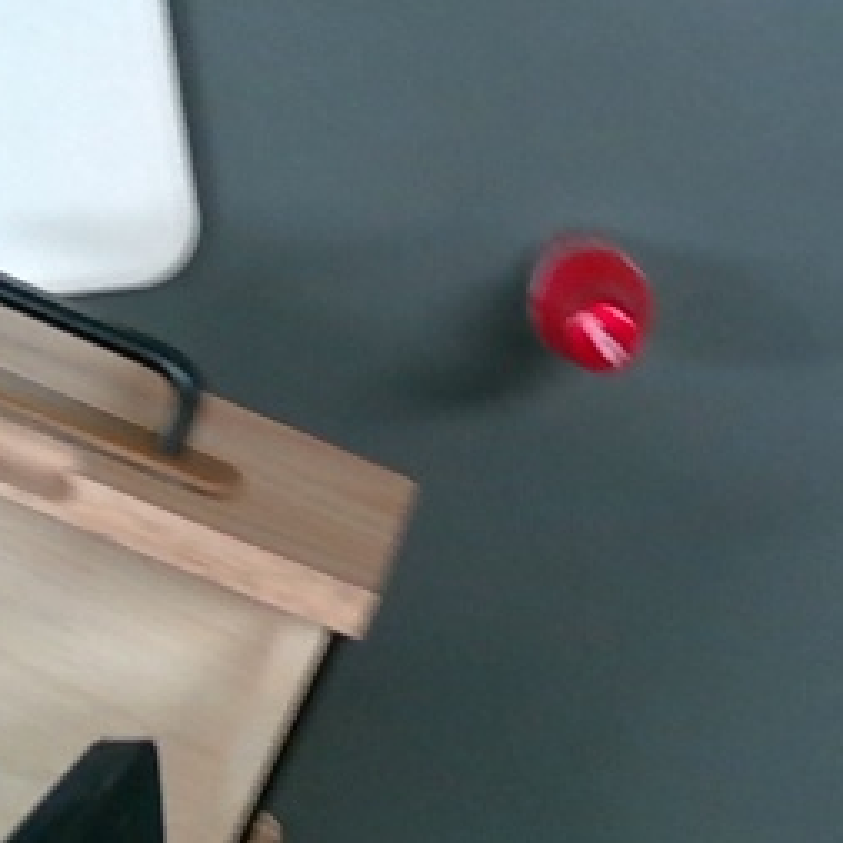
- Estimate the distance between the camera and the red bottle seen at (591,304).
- 49.7 cm
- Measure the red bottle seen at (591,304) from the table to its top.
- 19.1 cm
